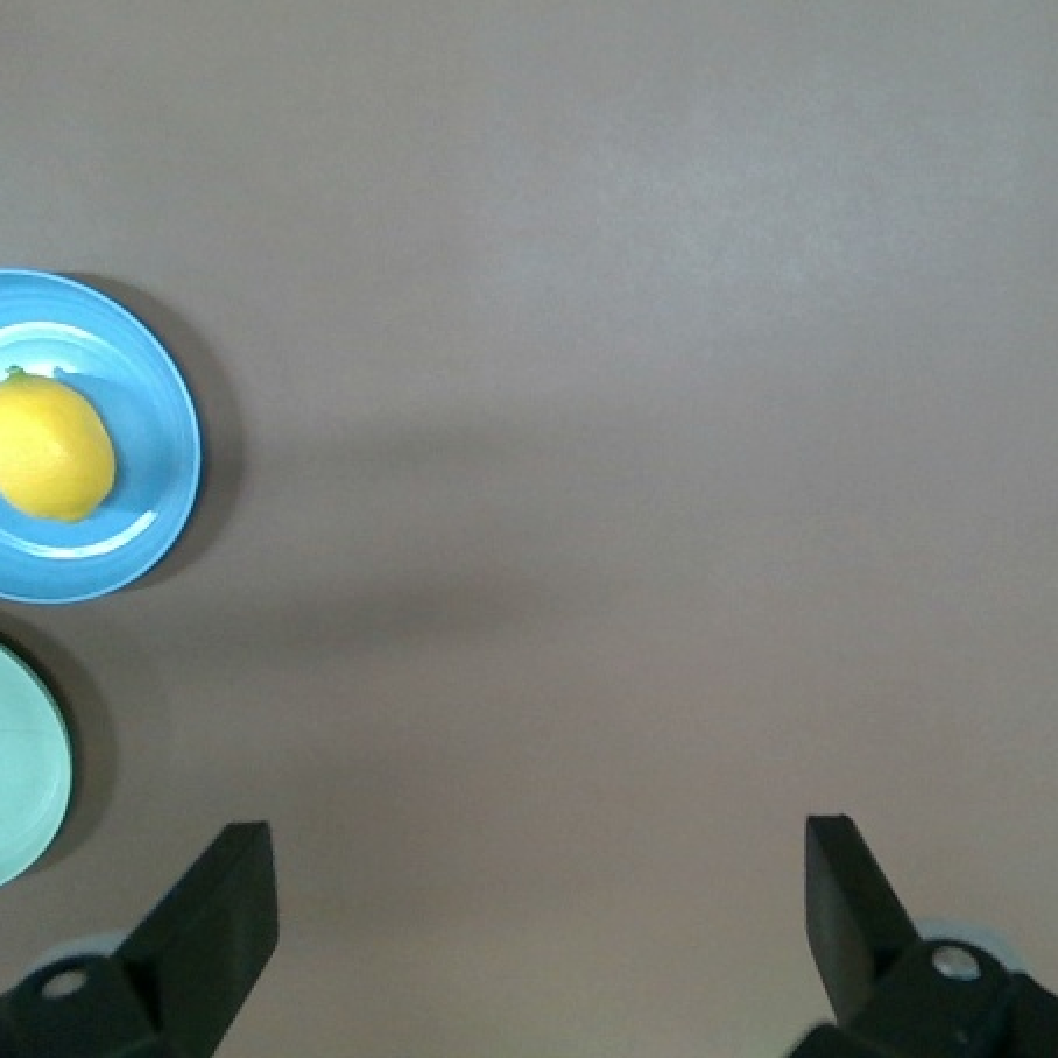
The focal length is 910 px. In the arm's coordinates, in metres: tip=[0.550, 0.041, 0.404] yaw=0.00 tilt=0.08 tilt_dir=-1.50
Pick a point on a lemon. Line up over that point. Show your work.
Lemon: at (45, 446)
Where the gripper would land: (574, 474)
Offset right in the picture: about -0.284 m
Offset up in the picture: about 0.032 m
Picture right, in the arm's axes = (cos(yaw), sin(yaw)) = (cos(0.00), sin(0.00)) = (1.000, 0.000)
Picture up, in the arm's axes = (-sin(yaw), cos(yaw)) = (0.000, 1.000)
Move = offset right * picture right + offset up * picture up = -0.284 * (1.000, 0.000) + 0.032 * (0.000, 1.000) = (-0.284, 0.032) m
Goal = tip + move = (0.550, 0.041) + (-0.284, 0.032) = (0.266, 0.073) m
Distance to move = sqrt((-0.284)^2 + 0.032^2) = 0.286 m
Lined up before moving (within 0.02 m)? 0.286 >= 0.02, so no
